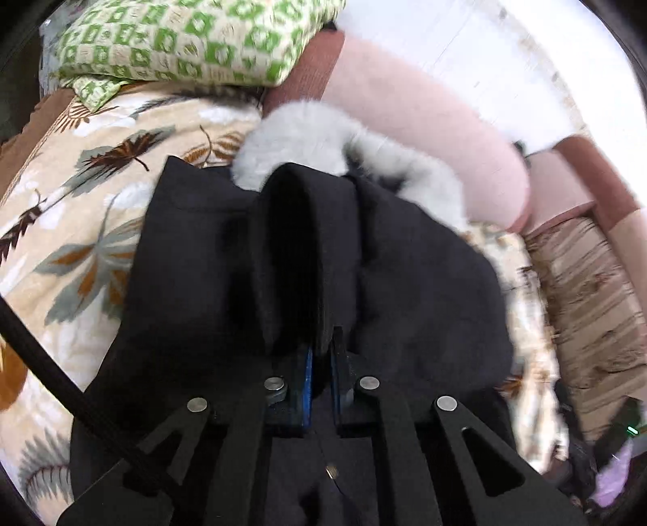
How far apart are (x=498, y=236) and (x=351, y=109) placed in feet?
1.672

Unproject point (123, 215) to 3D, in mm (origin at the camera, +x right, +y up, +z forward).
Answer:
(-212, 58, 199)

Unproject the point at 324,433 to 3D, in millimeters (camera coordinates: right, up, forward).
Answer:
(2, -135, 175)

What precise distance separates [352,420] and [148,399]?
14.2 centimetres

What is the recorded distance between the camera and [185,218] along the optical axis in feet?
0.564

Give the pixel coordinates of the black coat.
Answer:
(316, 263)

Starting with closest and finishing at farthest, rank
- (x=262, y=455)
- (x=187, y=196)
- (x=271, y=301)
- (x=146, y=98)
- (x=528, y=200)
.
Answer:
(x=262, y=455) → (x=271, y=301) → (x=187, y=196) → (x=146, y=98) → (x=528, y=200)

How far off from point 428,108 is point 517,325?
0.480 metres

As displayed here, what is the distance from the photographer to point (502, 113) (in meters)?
0.531

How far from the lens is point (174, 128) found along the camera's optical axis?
0.261 metres

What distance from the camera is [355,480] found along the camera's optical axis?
16.2cm

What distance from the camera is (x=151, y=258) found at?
6.17 inches

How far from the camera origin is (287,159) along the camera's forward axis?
9.54 inches

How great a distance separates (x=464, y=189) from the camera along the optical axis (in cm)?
49.0

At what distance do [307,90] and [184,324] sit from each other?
399 mm

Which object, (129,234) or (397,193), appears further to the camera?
(397,193)

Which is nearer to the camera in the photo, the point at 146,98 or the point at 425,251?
the point at 425,251

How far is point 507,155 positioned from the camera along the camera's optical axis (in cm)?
47.8
